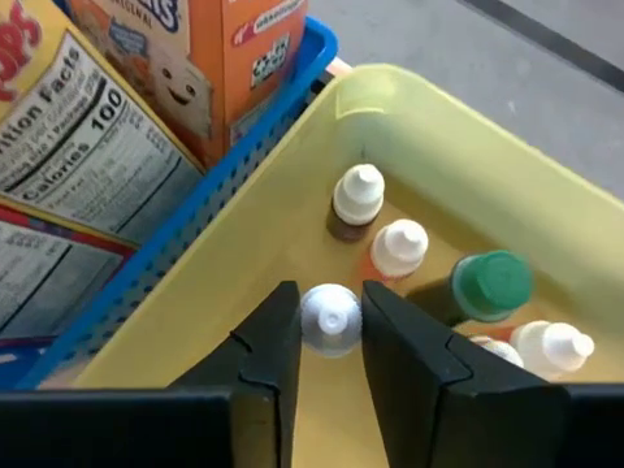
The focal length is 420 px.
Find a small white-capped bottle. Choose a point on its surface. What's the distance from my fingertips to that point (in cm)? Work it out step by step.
Where the fingertips would meet: pixel (337, 304), depth ≈ 10.9 cm
Small white-capped bottle: pixel (330, 306), depth ≈ 9.7 cm
Ahead = object depth − fingertip depth = 9.7 − 10.9 = -1.2 cm
Right of the fingertips ≈ -0.3 cm
Down from the fingertips ≈ -0.2 cm
Total distance = √(ahead² + right² + down²) = √((-1.2)² + (-0.3)² + (-0.2)²) = 1.3 cm
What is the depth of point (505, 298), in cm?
10.7
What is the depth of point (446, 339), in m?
0.07
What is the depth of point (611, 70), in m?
1.25
